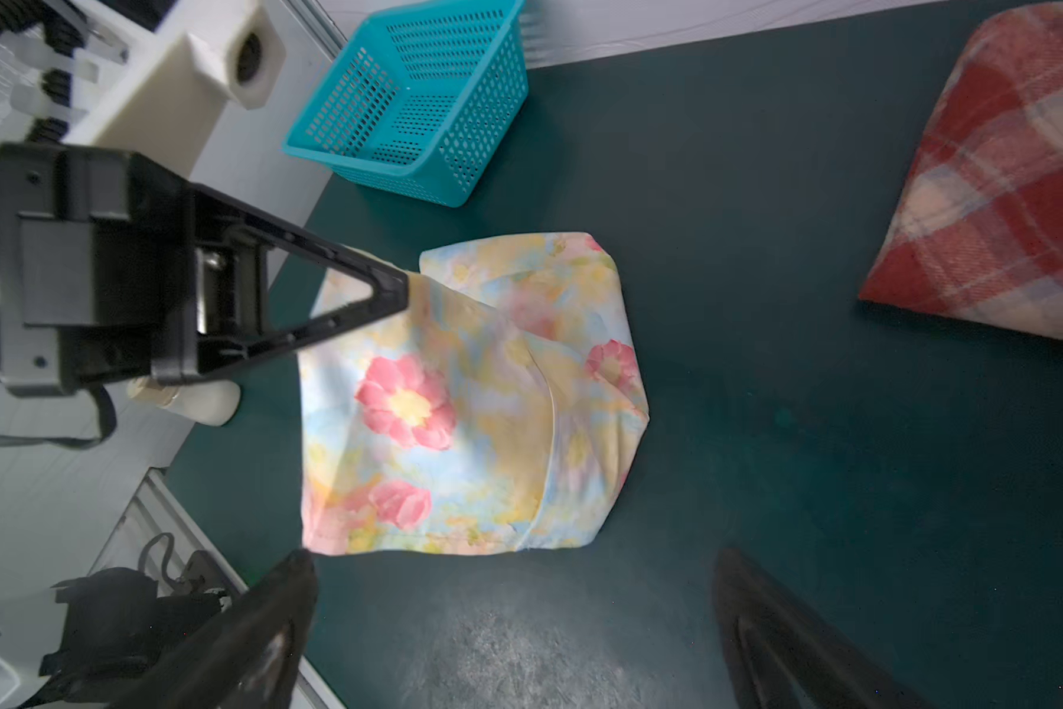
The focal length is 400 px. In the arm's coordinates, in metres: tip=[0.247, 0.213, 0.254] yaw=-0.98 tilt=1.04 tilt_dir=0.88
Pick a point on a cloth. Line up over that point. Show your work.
Cloth: pixel (478, 412)
Where the gripper would land: (654, 577)
Error right in the image ≈ -0.058 m
Error up in the image ≈ 0.075 m
Image right, in the arm's axes = (cos(yaw), sin(yaw)) = (cos(-0.98), sin(-0.98)) = (0.557, -0.830)
Image up, in the arm's axes = (-sin(yaw), cos(yaw)) = (0.830, 0.557)
Move = error right × image right + error up × image up = -0.058 × (0.557, -0.830) + 0.075 × (0.830, 0.557) = (0.030, 0.090) m
Target = tip + move = (0.247, 0.213) + (0.030, 0.090) = (0.277, 0.303) m
Distance to move = √(0.030² + 0.090²) = 0.095 m
Lined up already (within 0.02 m)? 0.095 ≥ 0.02, so no
